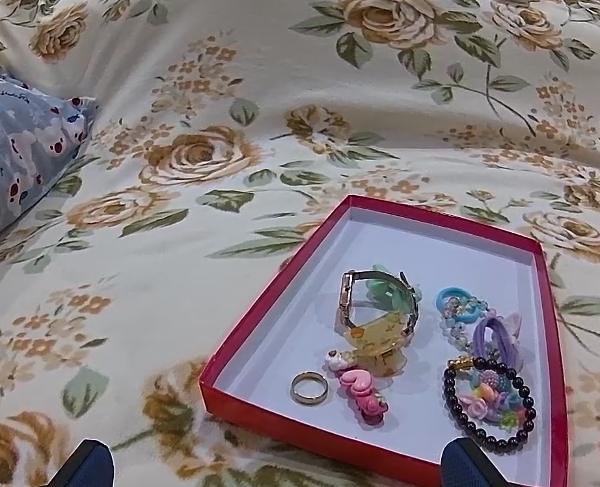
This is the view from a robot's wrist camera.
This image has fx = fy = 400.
A string stretched from point (492, 223) to the shallow red tray @ (271, 311) would measure 309 mm.
In the comparison between the watch @ (378, 292) and the pink clip @ (361, 393), the closer to the camera is the pink clip.
Of the shallow red tray @ (271, 311) and point (421, 186), the one nearer the lens is the shallow red tray @ (271, 311).
Along the camera's viewing axis, point (561, 421) is 185 mm out.
The straight-line distance between the watch @ (378, 292) and point (329, 69) is 440 mm.
The direct distance between the pink clip @ (361, 393) and point (421, 186) works out to 376 mm.
The straight-line distance between point (388, 471) and point (561, 421) is 113 mm.
